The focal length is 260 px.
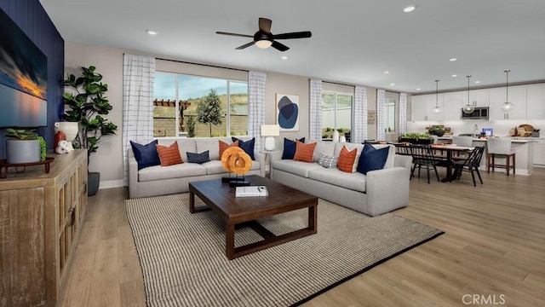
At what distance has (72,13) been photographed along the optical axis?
3.33 m

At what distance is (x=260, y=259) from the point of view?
88.4 inches

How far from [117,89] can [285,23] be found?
3.29 m

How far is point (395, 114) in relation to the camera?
986 cm

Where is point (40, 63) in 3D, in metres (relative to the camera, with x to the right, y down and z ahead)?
(-2.51, -0.97, 2.85)

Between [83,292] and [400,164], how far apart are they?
3830mm

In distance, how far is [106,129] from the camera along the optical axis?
14.5 feet

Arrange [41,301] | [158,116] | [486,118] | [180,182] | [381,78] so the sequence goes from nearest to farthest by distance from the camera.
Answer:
[41,301]
[180,182]
[158,116]
[381,78]
[486,118]

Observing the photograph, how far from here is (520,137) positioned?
782 cm

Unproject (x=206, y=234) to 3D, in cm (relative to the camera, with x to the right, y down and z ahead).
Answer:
(-69, 84, 276)

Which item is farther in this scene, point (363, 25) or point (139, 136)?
point (139, 136)

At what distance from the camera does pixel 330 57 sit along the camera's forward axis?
529 centimetres

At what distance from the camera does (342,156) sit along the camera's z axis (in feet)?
13.4

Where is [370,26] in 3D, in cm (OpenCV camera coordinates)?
(138, -179, 370)

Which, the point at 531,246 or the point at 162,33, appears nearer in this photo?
the point at 531,246

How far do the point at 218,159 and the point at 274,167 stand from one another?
1.12 meters

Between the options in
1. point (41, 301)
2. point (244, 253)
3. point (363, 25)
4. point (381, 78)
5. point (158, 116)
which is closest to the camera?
point (41, 301)

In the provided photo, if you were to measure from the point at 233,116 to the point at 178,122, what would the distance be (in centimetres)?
127

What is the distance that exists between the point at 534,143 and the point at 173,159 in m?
9.79

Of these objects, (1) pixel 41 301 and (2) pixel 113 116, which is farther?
(2) pixel 113 116

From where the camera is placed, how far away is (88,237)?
266 centimetres

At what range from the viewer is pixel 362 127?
8.45m

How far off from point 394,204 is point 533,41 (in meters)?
3.61
